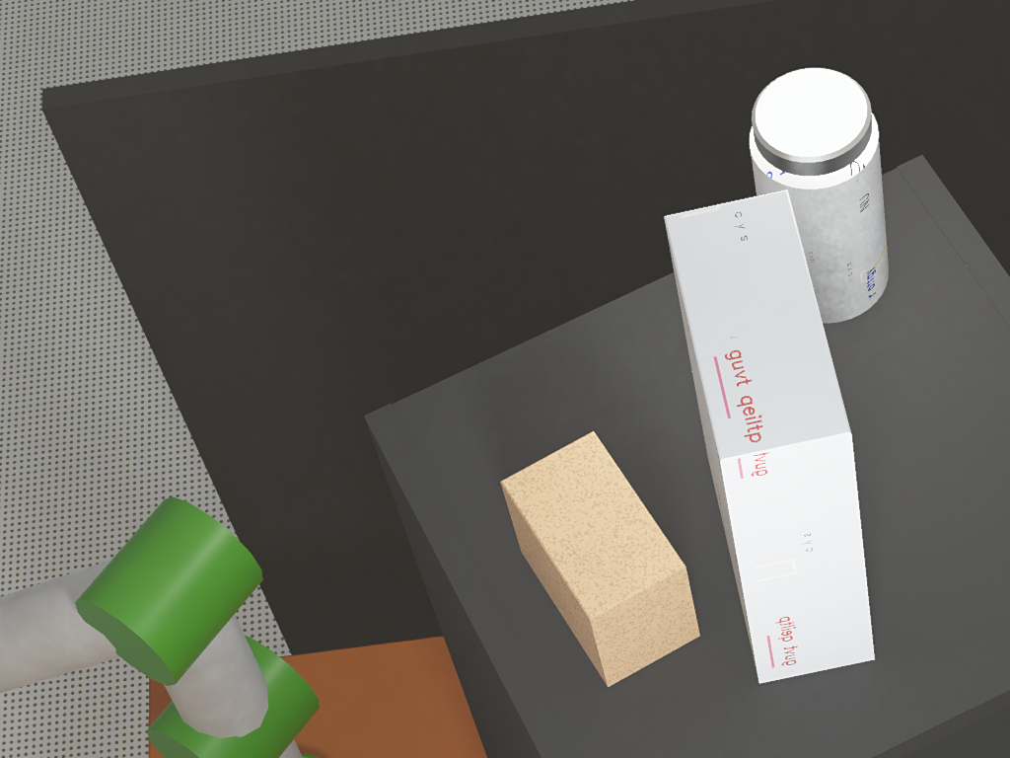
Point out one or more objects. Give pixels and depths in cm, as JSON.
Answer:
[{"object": "jar", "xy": [827, 183], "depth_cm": 141.5}]

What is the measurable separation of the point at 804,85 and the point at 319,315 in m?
1.08

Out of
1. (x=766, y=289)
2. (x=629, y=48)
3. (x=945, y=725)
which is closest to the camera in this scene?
(x=766, y=289)

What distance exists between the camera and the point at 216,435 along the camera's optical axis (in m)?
2.60

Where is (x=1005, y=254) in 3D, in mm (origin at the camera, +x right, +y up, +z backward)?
(420, 105, -2443)

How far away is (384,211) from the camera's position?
234.1cm

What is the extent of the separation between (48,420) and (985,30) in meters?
1.48

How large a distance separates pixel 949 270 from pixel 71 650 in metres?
0.67

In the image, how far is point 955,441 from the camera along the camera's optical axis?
4.818 feet

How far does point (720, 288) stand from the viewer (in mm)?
1288

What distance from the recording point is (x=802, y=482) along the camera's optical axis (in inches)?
49.75

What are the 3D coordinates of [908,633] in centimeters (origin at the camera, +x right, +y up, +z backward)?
(19.6, -12.3, -141.4)

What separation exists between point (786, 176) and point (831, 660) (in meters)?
0.24

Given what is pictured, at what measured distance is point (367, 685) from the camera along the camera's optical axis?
7.301 ft

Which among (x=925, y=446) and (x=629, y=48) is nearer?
(x=925, y=446)

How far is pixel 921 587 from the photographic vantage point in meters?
1.43

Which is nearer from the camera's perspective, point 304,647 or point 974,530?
point 974,530

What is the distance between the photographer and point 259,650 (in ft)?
6.51
